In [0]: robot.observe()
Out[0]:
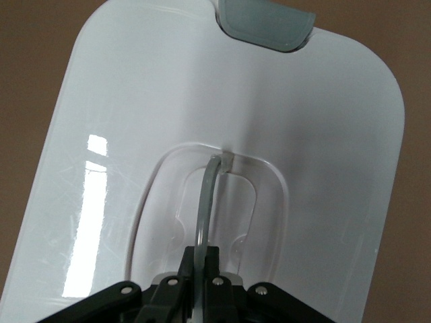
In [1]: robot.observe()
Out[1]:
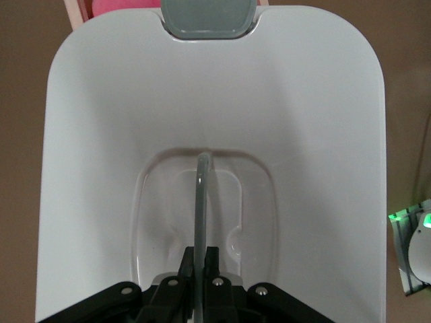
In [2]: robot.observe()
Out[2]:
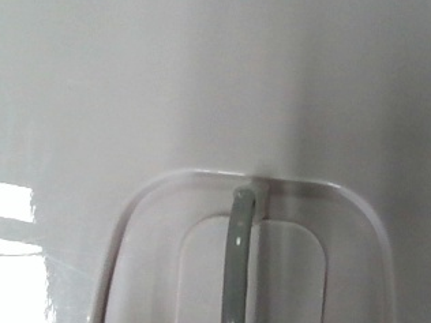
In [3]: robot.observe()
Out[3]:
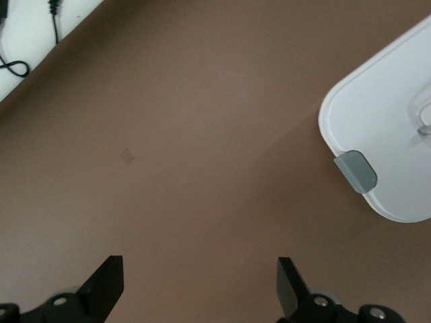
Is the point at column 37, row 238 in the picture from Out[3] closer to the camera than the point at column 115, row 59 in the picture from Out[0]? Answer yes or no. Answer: No.
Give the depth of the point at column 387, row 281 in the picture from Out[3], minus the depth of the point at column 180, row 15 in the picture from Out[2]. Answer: 325 millimetres.
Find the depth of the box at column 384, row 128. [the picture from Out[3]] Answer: Around 362 millimetres.
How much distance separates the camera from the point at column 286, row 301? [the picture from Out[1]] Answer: Around 102 millimetres.
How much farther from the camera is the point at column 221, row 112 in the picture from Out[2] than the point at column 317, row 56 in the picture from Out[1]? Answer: 38 millimetres.
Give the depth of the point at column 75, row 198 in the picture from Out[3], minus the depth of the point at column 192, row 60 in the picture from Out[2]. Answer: 400 millimetres.
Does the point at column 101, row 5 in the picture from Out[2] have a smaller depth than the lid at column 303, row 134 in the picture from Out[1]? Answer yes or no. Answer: No.
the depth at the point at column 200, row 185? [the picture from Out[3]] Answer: Around 558 millimetres.
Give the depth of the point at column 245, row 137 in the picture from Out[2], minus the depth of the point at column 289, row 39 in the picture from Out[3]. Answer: -282 millimetres.
